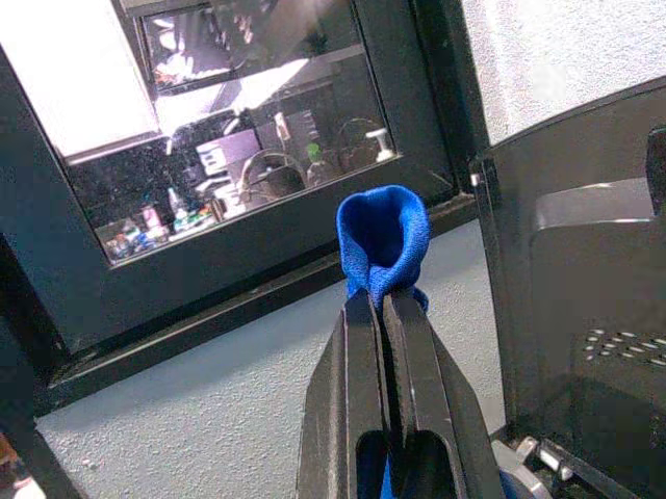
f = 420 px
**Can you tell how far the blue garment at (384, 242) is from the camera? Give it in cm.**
11.9

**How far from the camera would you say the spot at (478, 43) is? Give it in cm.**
50.2

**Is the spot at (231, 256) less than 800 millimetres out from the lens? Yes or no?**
Yes

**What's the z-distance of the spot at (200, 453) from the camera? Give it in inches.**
20.3

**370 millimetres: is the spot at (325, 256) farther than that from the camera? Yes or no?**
Yes

